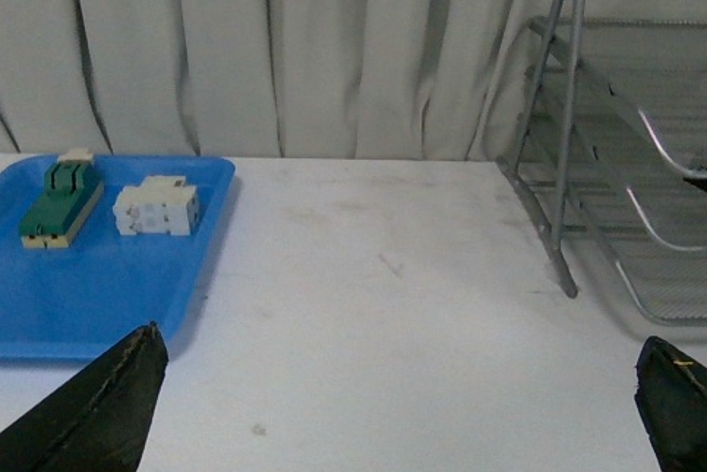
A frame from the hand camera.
To be level with the rack near (659, 147), the gripper must still advance 11.4 in.
In this image, the rack near (659, 147) sits on the gripper's right.
